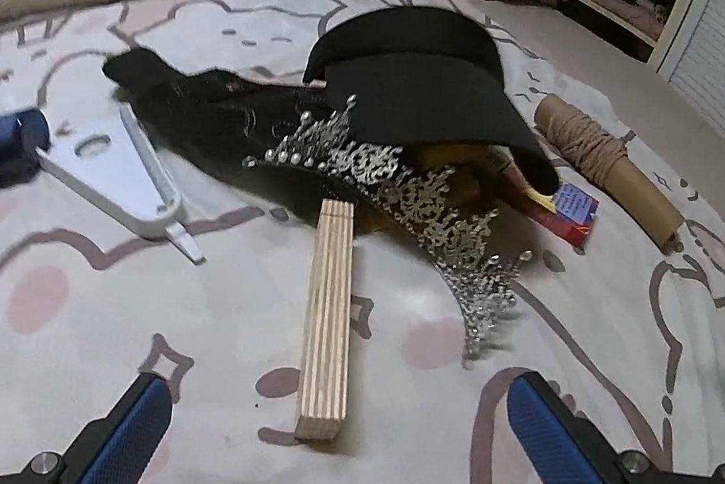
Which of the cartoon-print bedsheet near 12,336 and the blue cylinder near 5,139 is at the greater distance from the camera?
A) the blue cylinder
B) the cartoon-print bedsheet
A

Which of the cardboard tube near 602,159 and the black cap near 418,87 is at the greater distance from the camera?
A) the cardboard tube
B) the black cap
A

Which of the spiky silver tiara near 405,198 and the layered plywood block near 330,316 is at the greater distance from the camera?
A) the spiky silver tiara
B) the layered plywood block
A

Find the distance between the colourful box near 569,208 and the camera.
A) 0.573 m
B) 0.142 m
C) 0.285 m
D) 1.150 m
C

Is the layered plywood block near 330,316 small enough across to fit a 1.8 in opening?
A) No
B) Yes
B

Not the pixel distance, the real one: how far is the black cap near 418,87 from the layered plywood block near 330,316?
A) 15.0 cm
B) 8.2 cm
A

